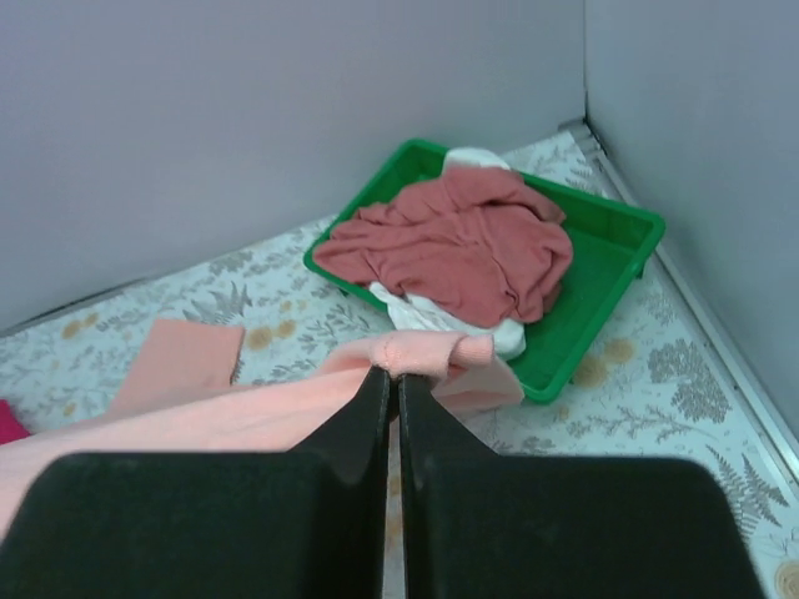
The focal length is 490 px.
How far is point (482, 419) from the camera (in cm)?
52.8
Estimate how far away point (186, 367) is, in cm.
69.7
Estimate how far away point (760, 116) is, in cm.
36.3
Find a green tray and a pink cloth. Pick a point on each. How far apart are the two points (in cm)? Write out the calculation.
Green tray: pixel (614, 236), depth ≈ 57.2 cm
Pink cloth: pixel (470, 240), depth ≈ 57.5 cm
Gap in the image plane ≈ 17.0 cm
Depth gap = 57.5 - 57.2 = 0.3 cm
Total distance = sqrt(gap in the image plane^2 + depth gap^2) = sqrt(17.0^2 + 0.3^2) = 17.0 cm
